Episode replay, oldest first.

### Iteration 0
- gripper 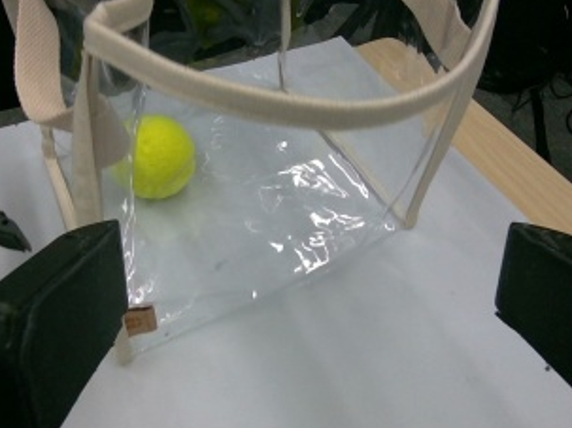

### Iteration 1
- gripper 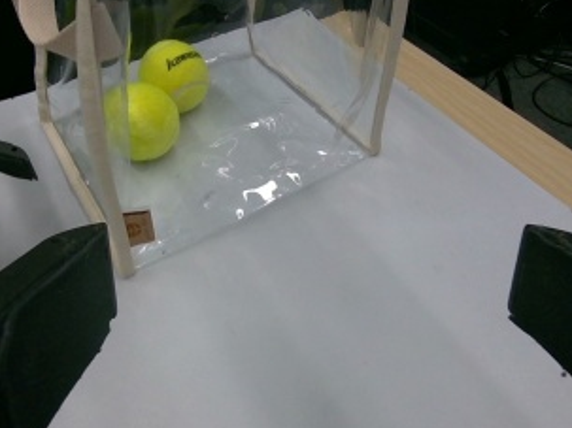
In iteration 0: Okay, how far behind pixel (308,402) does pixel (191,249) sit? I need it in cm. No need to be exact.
Around 6cm.
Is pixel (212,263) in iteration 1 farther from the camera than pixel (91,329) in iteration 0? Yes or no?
Yes.
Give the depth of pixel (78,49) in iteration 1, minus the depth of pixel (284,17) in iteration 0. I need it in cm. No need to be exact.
-16cm.
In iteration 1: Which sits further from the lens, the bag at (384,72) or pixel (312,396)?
The bag at (384,72).
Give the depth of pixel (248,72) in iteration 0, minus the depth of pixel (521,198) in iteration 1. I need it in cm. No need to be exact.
9cm.
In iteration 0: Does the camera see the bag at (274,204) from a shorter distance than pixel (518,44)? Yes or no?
Yes.
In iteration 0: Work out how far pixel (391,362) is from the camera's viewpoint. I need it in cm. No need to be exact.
Around 28cm.
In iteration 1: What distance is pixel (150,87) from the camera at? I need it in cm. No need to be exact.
Around 34cm.
